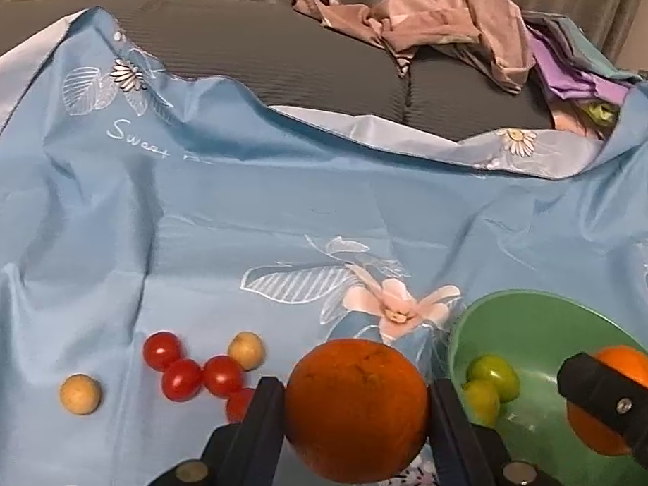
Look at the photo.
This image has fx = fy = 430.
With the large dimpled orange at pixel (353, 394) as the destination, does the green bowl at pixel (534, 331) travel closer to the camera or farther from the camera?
closer

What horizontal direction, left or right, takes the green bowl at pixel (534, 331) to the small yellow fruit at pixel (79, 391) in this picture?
left

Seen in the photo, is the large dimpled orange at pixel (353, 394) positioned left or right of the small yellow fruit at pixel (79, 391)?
right

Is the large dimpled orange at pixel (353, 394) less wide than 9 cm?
Yes

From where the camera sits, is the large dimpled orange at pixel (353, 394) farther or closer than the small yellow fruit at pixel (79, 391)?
closer

